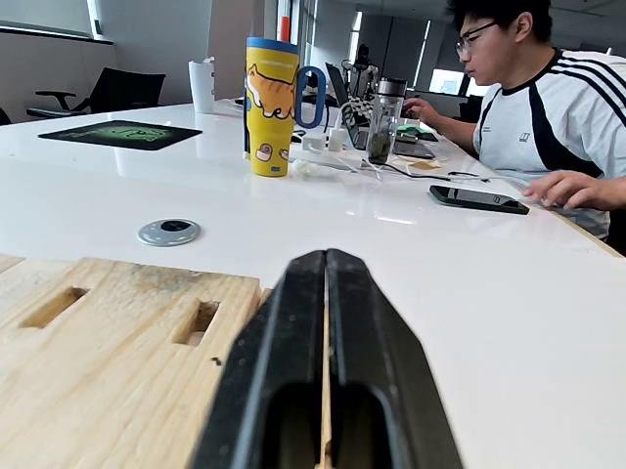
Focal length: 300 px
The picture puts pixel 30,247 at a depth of 0.259 meters.
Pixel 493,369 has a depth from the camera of 0.203 meters.
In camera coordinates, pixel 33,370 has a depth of 0.135 meters.
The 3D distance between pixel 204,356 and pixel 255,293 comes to 0.059 meters.
